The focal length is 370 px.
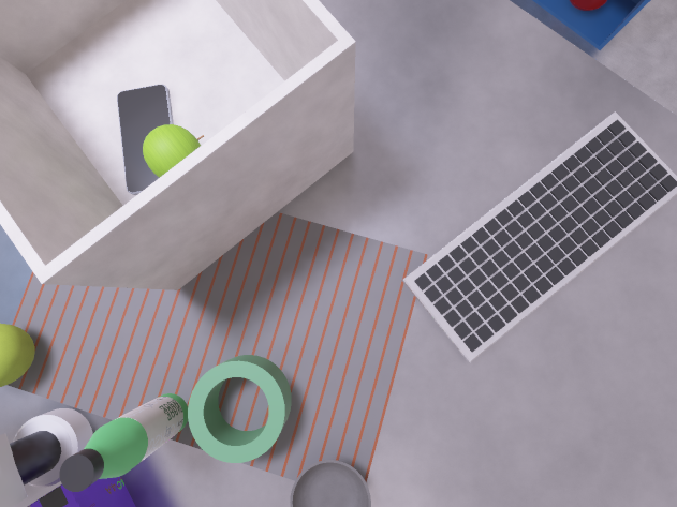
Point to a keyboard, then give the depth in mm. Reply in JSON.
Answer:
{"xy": [542, 236], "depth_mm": 473}

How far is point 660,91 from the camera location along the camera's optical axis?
57.28 inches

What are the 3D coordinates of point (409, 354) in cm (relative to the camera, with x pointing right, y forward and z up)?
(9.0, 47.5, -12.9)

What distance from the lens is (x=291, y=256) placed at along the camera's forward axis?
1.621 ft

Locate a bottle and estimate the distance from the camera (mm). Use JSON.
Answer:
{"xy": [124, 442], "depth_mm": 353}

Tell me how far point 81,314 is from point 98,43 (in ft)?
1.272

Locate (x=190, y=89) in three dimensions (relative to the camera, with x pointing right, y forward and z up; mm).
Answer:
(-208, 524, 231)

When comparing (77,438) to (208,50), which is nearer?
(77,438)

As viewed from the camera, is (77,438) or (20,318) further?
(20,318)

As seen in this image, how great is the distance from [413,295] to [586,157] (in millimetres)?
284

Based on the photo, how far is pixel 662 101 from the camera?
1.450 metres

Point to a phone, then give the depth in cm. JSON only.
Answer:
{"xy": [134, 128], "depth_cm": 51.1}

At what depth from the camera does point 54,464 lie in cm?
43.3

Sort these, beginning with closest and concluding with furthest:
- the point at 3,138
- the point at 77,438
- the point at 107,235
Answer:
the point at 107,235, the point at 3,138, the point at 77,438

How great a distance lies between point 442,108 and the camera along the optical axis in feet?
1.681

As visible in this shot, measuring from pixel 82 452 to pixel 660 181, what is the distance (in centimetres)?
70.1

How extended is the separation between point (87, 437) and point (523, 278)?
22.70 inches

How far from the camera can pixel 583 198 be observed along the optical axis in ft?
1.554

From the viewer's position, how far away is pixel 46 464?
0.420 m

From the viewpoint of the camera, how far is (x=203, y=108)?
0.520m
